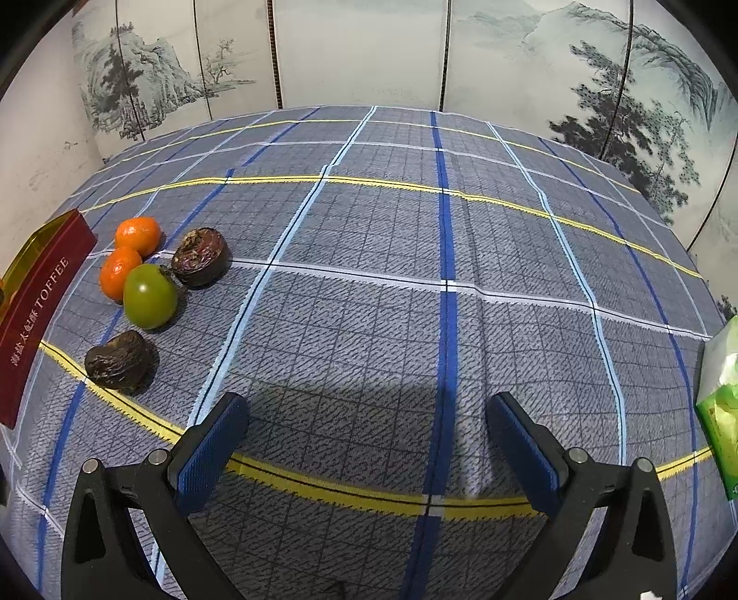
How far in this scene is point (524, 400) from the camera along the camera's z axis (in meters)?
0.108

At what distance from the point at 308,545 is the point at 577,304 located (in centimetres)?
19.1

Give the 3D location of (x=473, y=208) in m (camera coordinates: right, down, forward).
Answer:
(0.085, -0.081, 0.199)

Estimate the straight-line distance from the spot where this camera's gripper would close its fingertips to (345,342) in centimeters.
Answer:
2.5

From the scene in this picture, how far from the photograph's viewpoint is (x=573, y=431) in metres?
0.096

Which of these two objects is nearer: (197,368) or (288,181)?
(197,368)

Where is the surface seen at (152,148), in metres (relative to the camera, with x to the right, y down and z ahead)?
(-0.467, -0.362, 0.415)

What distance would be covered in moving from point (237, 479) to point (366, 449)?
0.180 feet

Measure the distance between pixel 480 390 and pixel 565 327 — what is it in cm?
7.0

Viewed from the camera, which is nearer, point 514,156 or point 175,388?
point 175,388

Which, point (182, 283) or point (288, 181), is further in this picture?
point (288, 181)

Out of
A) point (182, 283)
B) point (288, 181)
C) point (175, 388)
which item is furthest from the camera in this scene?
point (288, 181)

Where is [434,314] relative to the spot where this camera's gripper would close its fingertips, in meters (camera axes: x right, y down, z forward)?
(0.034, -0.036, 0.009)

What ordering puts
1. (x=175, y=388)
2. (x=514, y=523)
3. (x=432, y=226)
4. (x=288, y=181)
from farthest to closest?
(x=288, y=181) → (x=432, y=226) → (x=175, y=388) → (x=514, y=523)

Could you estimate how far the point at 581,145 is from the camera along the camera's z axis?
50.9 centimetres

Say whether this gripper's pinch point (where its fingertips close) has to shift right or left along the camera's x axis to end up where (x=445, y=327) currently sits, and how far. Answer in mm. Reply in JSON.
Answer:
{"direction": "right", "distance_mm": 38}

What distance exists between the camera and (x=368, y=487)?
0.300ft

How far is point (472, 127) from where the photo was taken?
1.177ft

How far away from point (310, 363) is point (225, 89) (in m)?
1.172

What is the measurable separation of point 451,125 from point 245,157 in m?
0.304

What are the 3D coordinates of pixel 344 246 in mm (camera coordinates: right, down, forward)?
(-12, -40, 170)

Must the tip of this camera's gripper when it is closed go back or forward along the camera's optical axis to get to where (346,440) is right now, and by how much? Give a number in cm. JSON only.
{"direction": "back", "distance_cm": 2.6}

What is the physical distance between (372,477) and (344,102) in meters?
0.901

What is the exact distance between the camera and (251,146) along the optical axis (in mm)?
306

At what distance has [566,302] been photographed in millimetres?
142

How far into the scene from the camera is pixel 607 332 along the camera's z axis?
5.02 inches

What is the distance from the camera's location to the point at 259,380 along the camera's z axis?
119 millimetres
